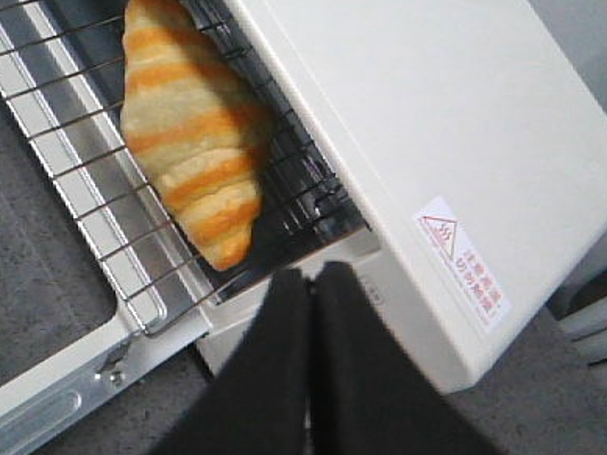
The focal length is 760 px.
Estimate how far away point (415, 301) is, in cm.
31.3
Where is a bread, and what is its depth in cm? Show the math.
Pixel: (195, 125)
Opposite edges: (124, 34), (258, 214)
Size in pixels = √((258 − 124)² + (214 − 34)²) = 224 px
Real size ≈ 12.2 cm
Depth = focal length × real size ÷ size in pixels = 760 × 12.2 ÷ 224 = 41.4 cm
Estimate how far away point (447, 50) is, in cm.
39.3
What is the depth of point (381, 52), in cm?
35.8
